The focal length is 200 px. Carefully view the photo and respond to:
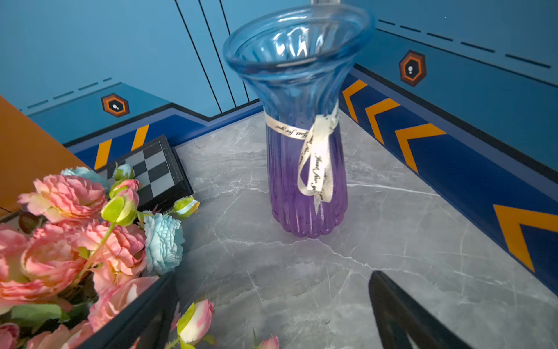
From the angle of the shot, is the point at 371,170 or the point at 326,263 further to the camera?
the point at 371,170

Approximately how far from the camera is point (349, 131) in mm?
384

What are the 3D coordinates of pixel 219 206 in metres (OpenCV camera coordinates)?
(-0.089, 0.057, 0.329)

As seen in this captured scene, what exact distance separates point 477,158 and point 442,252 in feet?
0.406

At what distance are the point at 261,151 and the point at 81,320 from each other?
0.310 m

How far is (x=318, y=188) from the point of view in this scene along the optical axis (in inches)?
5.21

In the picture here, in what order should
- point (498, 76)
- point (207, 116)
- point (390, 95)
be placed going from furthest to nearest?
1. point (207, 116)
2. point (390, 95)
3. point (498, 76)

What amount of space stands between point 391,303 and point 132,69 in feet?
1.576

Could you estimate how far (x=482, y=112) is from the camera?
0.750 ft

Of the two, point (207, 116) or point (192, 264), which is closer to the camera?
point (192, 264)

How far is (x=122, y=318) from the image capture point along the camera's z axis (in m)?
0.066

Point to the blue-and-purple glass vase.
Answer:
[302, 136]

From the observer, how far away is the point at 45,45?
0.309 meters

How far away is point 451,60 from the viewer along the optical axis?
0.240 m

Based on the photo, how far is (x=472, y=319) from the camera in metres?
0.191

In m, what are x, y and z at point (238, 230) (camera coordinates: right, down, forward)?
(-0.052, 0.084, 0.295)

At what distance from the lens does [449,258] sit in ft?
0.740

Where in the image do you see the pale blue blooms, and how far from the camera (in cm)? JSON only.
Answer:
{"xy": [163, 238], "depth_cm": 22.2}
